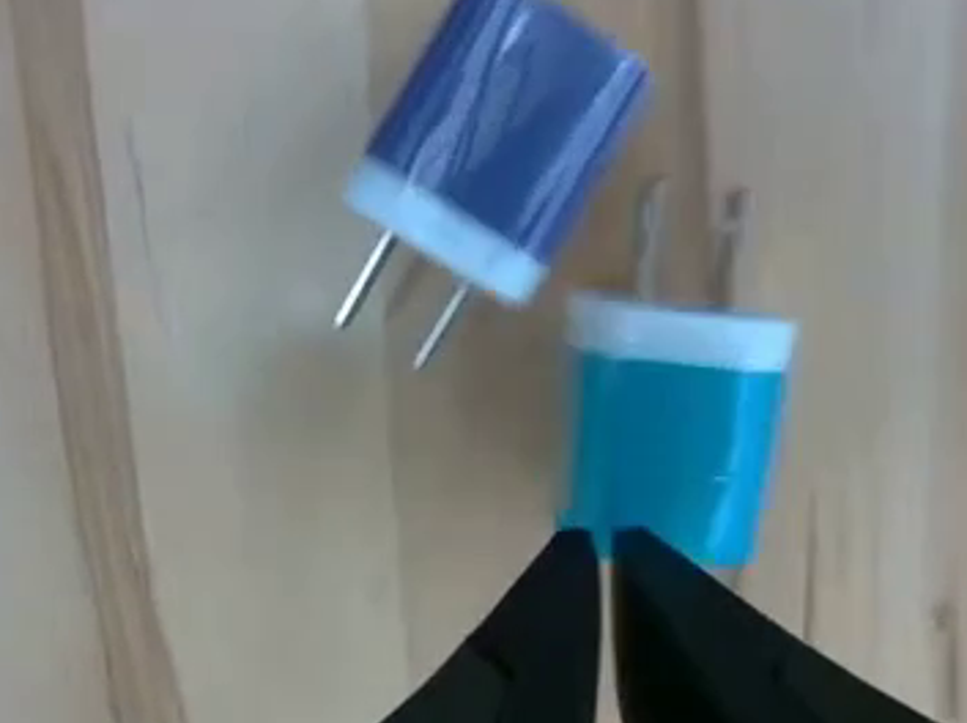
To be level with the blue-purple charger at 494,141, the gripper must still advance 0.02 m.
The off-center distance of the teal charger at 683,439 from the gripper centerline is 0.01 m to the right.
To face the blue-purple charger at 494,141 head-on, the hand should translate 0.02 m to the left and 0.05 m up.
To face the teal charger at 683,439 head-on, the arm should shift in its camera frame up.
